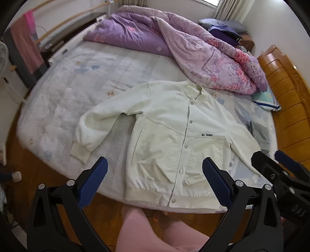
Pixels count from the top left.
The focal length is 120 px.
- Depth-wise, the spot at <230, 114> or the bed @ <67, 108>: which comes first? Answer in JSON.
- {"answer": "bed @ <67, 108>"}
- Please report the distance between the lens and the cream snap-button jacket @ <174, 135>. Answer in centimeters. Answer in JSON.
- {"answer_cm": 53.7}
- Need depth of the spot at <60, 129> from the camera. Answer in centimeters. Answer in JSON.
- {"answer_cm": 44.8}
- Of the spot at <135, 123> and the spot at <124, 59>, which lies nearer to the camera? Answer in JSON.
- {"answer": "spot at <135, 123>"}
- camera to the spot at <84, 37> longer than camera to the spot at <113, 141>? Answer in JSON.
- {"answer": true}
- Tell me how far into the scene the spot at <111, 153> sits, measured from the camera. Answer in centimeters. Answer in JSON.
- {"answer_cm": 46.4}
